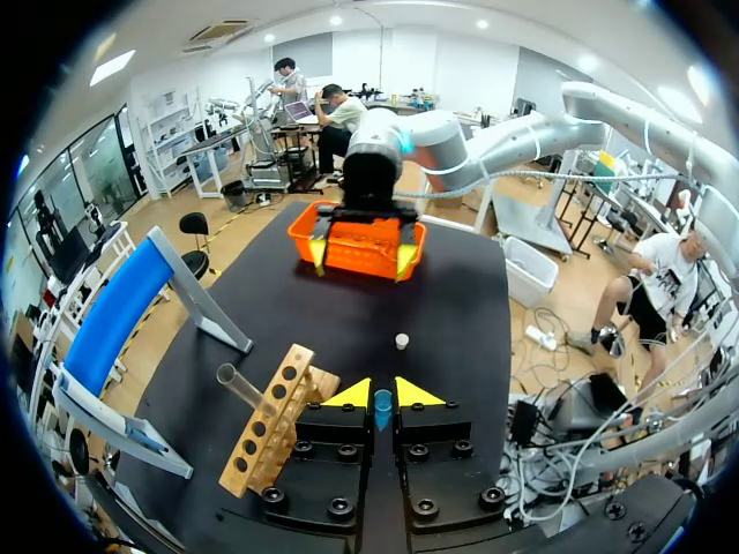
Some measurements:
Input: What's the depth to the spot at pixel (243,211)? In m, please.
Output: 2.185 metres
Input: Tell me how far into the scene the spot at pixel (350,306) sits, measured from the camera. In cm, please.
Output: 48.8 centimetres
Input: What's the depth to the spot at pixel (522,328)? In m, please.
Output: 1.352 metres
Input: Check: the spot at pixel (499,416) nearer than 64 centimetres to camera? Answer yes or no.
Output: yes
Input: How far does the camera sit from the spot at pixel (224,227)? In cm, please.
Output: 199.8 centimetres
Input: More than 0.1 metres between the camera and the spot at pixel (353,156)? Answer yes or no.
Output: yes
